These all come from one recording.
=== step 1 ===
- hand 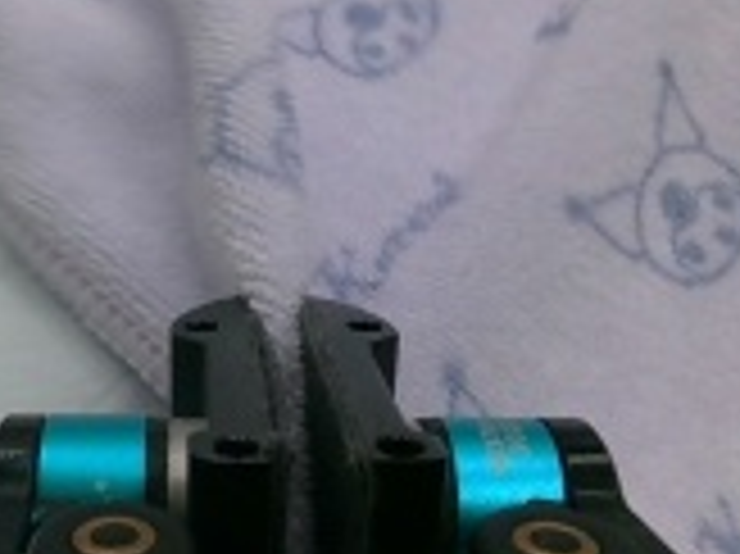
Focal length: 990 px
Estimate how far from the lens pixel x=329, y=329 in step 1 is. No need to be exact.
10 centimetres.
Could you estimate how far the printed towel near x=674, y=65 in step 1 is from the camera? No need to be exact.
15 centimetres.
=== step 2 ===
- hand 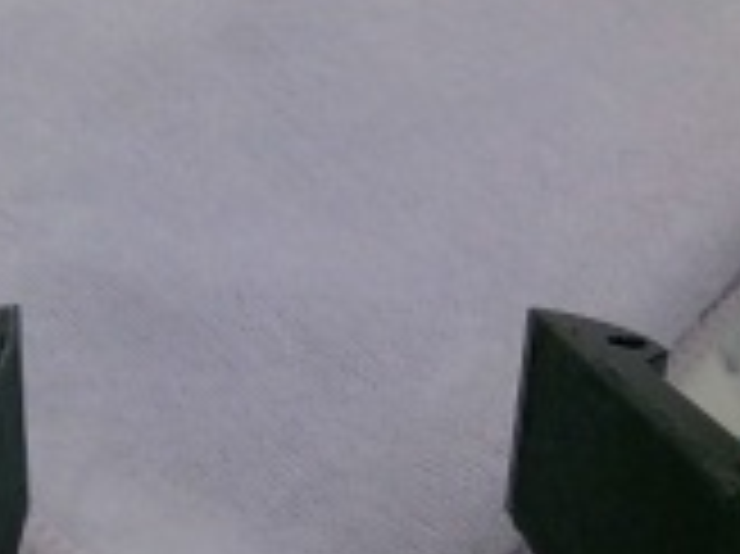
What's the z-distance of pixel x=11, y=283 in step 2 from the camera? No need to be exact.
16 centimetres.
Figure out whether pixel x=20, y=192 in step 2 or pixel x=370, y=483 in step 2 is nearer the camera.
Pixel x=370, y=483 in step 2.
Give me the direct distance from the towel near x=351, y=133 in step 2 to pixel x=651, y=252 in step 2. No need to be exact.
6 centimetres.
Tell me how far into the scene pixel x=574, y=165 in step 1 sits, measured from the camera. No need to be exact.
13 centimetres.
